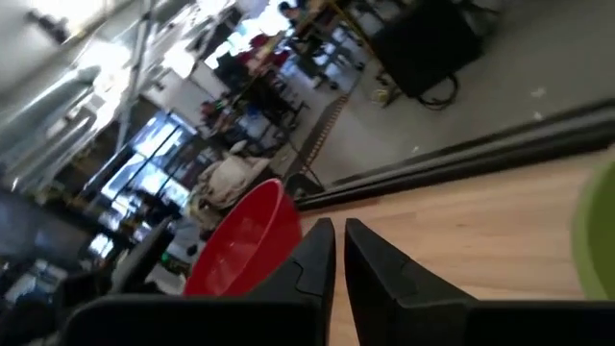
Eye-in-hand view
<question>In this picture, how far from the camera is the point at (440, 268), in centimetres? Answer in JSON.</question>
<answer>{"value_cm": 30.9}</answer>
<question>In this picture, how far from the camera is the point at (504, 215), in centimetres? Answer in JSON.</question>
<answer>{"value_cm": 29.2}</answer>
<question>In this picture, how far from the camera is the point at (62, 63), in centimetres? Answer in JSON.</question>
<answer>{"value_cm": 331.4}</answer>
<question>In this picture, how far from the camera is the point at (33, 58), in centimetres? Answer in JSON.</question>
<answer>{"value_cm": 304.0}</answer>
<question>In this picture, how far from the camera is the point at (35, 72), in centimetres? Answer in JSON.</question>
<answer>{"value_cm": 316.7}</answer>
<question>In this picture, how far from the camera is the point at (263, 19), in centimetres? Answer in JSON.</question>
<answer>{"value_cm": 424.4}</answer>
